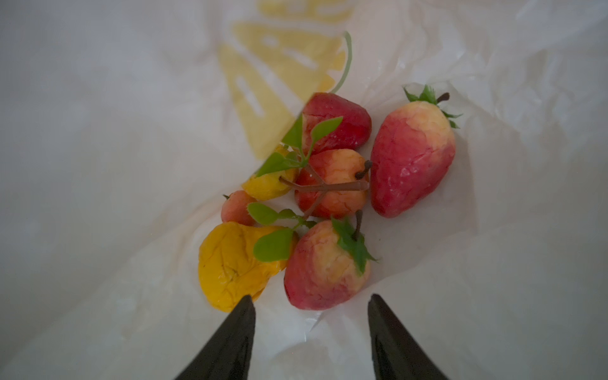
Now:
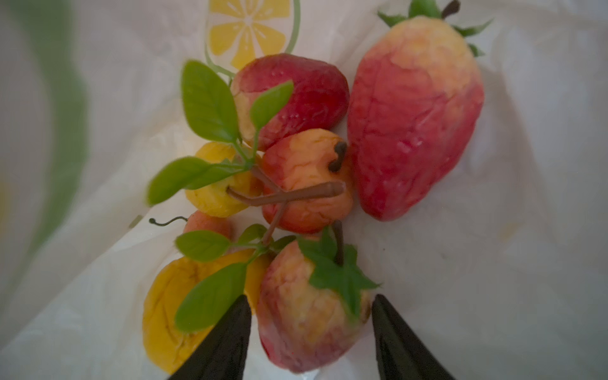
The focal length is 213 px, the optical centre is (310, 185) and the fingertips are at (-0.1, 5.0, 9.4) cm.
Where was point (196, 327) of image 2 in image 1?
[267, 260]
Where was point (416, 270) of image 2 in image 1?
[400, 255]
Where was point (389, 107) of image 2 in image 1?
[401, 147]
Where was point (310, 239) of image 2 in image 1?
[336, 220]
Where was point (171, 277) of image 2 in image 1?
[225, 233]
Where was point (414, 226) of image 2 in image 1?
[402, 227]
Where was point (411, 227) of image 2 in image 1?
[400, 227]
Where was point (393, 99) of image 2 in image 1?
[404, 143]
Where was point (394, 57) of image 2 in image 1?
[408, 120]
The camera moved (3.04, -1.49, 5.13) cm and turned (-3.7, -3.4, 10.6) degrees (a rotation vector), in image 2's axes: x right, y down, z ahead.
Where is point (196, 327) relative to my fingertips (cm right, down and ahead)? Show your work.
Same point in image 1: (267, 260)
Lens distortion: small
With the camera's turn undone = (267, 260) rotated by (3.7, 3.4, -10.6) degrees = (294, 250)
Shift in x = 294 − 196 = 98 px
Pixels from centre = 294 − 310 = -16 px
Depth = (focal length × move right − pixels from centre × move ahead) ÷ shift = (213 × 3.04 − (-16) × 5.13) ÷ 98 = (647.52 − (-82.08)) ÷ 98 = 729.6 ÷ 98 = 7.4 cm
Right of the camera ≈ -4.0 cm
Down from the camera ≈ 4.7 cm
From the fingertips = (right, down, depth) − fingertips = (-4.0, 4.7, 7.4) − (-0.1, 5.0, 9.4) = (-3.9, -0.3, -2.0) cm
Would the fingertips close on that exact spot? maybe
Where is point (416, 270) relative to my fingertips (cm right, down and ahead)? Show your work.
Same point in image 1: (400, 255)
Lens distortion: small
With the camera's turn undone = (400, 255) rotated by (3.7, 3.4, -10.6) degrees = (424, 223)
Shift in y = 223 − 270 = -47 px
Pixels from centre = 223 − 185 = 38 px
Depth = (focal length × move down − pixels from centre × move ahead) ÷ shift = (213 × (-1.49) − 38 × 5.13) ÷ (-47) = (-317.37 − 194.94) ÷ (-47) = -512.31 ÷ (-47) = 10.9 cm
Right of the camera ≈ 5.4 cm
Down from the camera ≈ 4.1 cm
From the fingertips = (right, down, depth) − fingertips = (5.4, 4.1, 10.9) − (-0.1, 5.0, 9.4) = (5.5, -0.9, 1.5) cm
Would the fingertips close on that exact spot? no
